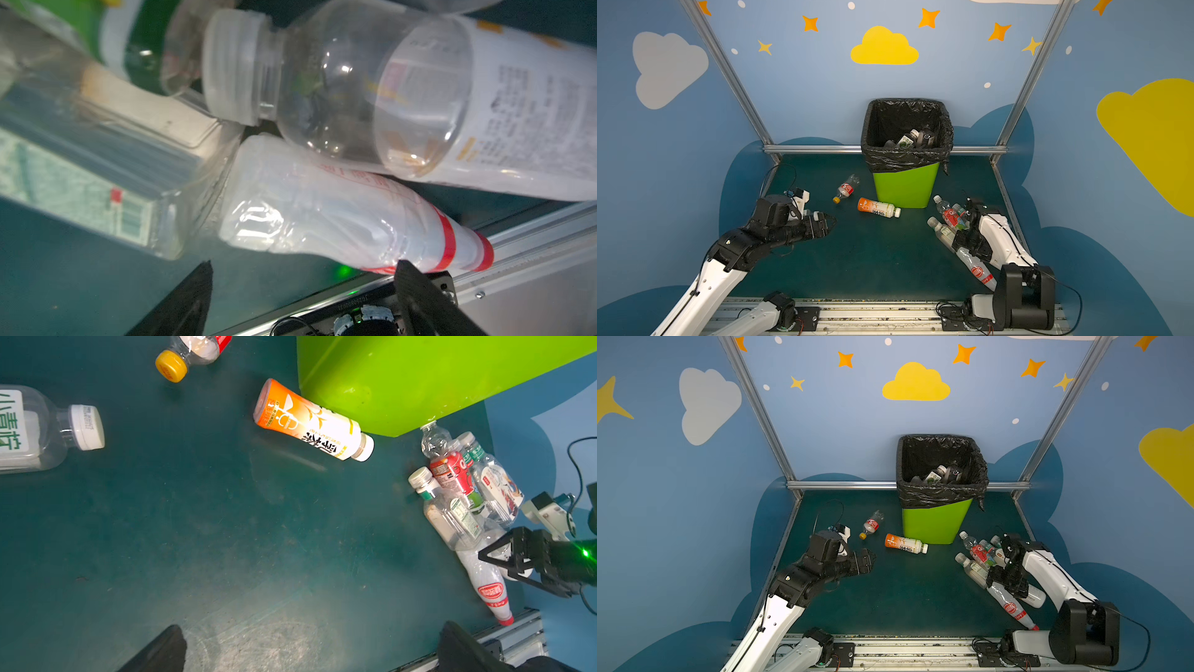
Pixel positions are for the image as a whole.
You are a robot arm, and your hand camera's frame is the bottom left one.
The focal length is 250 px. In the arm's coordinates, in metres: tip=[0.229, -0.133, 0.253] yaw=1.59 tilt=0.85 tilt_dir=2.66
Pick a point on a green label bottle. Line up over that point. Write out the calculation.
Green label bottle: pixel (12, 430)
Where the gripper would land: (208, 579)
Error right in the image ≈ -0.172 m
Error up in the image ≈ 0.121 m
Image right, in the arm's axes = (cos(yaw), sin(yaw)) = (cos(1.59), sin(1.59)) = (-0.019, 1.000)
Image up, in the arm's axes = (-sin(yaw), cos(yaw)) = (-1.000, -0.019)
Move = error right × image right + error up × image up = -0.172 × (-0.019, 1.000) + 0.121 × (-1.000, -0.019) = (-0.118, -0.174) m
New position = tip + move = (0.229, -0.133) + (-0.118, -0.174) = (0.111, -0.307) m
Length of the move = √((-0.118)² + (-0.174)²) = 0.210 m
Lined up to begin with (within 0.02 m)? 0.210 ≥ 0.02, so no
